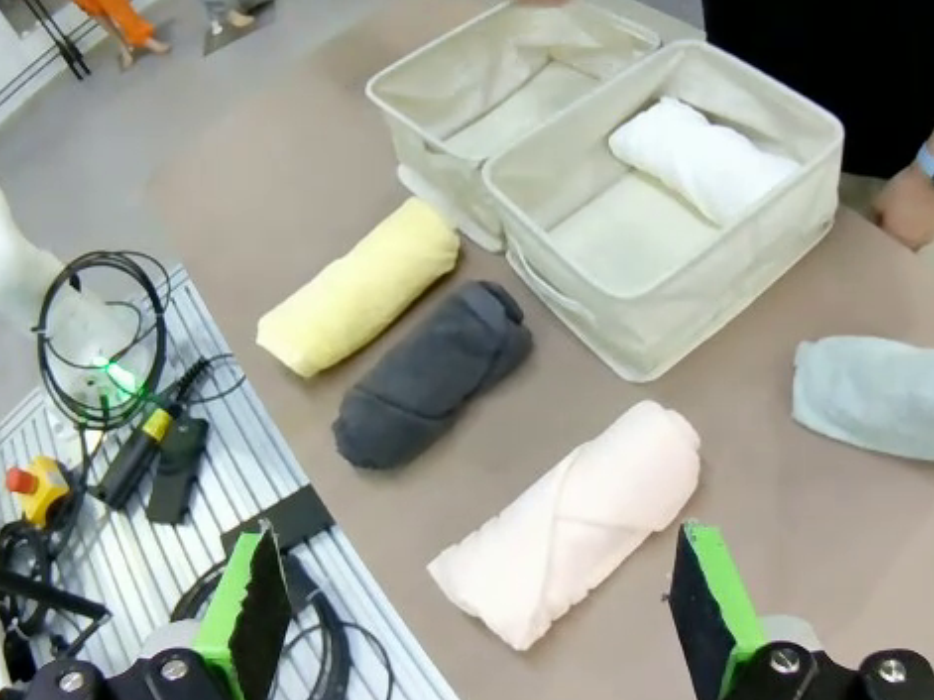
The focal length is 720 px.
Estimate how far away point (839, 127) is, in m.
0.573
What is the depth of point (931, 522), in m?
0.503
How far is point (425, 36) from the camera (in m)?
1.046
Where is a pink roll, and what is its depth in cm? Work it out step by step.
Pixel: (536, 560)
Edge pixels: (470, 613), (688, 423)
Size in pixels = sqrt((688 - 470)^2 + (613 - 423)^2) = 289 px
Real size: about 21.9 cm
Distance from the camera = focal length * real size / size in pixels = 720 * 21.9 / 289 = 54.6 cm
